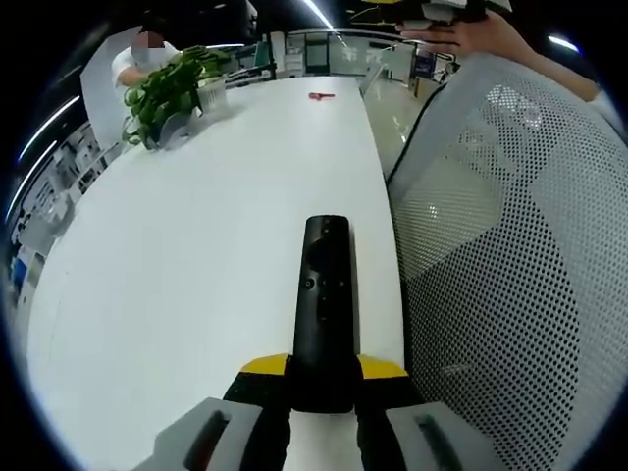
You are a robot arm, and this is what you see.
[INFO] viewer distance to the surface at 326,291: 0.128 meters
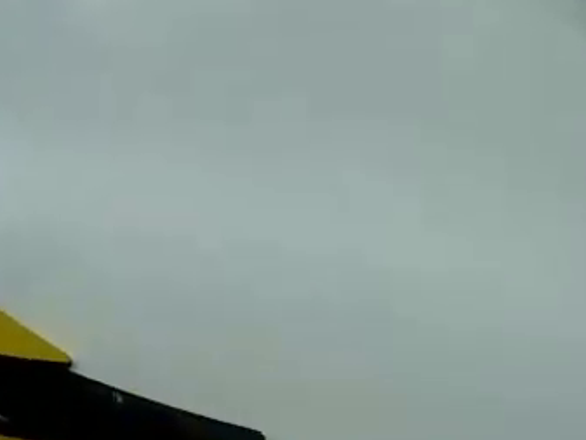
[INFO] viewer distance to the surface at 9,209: 0.189 meters
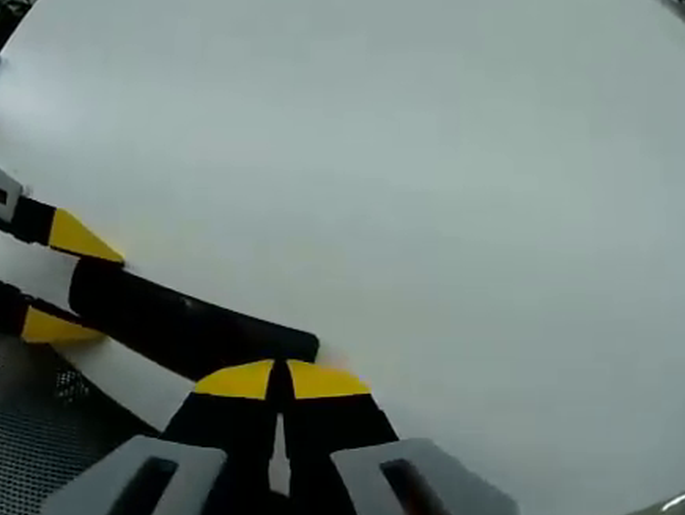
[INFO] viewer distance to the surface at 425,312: 0.135 meters
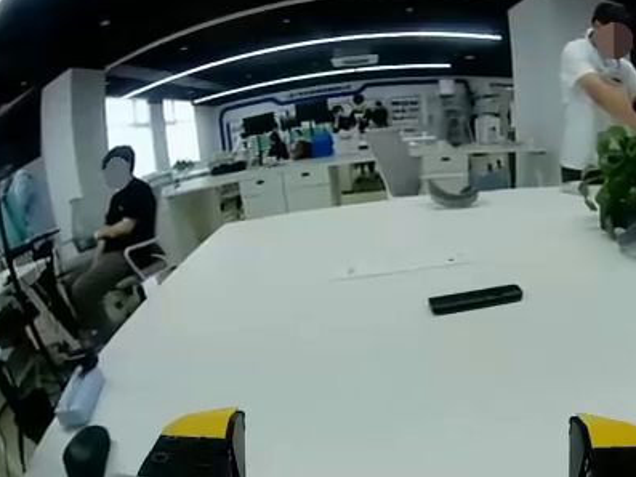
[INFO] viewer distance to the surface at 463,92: 4.904 meters
